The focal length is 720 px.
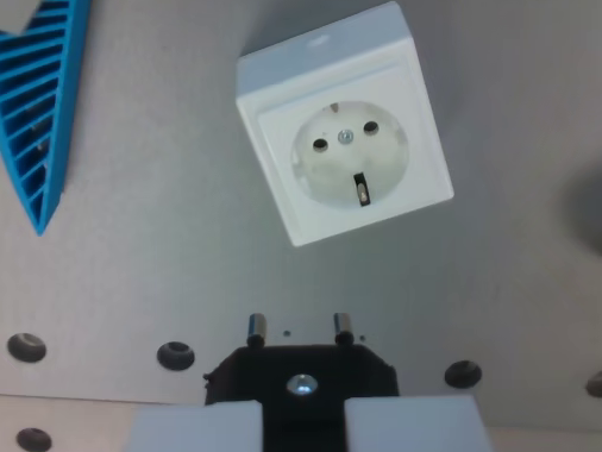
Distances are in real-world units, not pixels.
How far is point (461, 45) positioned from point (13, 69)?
16.3 centimetres

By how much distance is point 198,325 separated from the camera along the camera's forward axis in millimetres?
335

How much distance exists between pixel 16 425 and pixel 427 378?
207mm

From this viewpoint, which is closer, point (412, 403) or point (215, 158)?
point (412, 403)

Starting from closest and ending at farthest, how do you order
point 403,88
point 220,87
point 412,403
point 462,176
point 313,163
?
point 412,403 < point 403,88 < point 313,163 < point 220,87 < point 462,176

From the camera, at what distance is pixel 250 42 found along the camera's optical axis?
0.275 meters

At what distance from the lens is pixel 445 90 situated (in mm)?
287

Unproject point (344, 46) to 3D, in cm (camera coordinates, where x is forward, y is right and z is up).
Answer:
(24.4, 1.5, 6.0)

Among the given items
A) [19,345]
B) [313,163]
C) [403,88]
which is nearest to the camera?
[403,88]

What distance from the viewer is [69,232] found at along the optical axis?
31.1cm

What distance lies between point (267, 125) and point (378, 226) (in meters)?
0.095

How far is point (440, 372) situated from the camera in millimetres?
354

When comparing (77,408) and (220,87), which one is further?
(77,408)

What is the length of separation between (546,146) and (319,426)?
22.4cm

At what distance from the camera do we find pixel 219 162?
29.7 centimetres

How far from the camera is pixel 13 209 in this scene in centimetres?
30.5

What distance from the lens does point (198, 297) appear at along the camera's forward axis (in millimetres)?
328

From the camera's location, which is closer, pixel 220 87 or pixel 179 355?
pixel 220 87

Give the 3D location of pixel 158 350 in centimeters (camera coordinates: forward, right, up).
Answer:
(34.1, -6.7, -5.9)

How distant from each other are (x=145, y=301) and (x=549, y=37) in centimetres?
20.2

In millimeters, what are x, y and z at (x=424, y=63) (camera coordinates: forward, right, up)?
(281, 47, 63)

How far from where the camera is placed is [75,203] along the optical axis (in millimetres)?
304

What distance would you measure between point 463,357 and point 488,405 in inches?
1.34
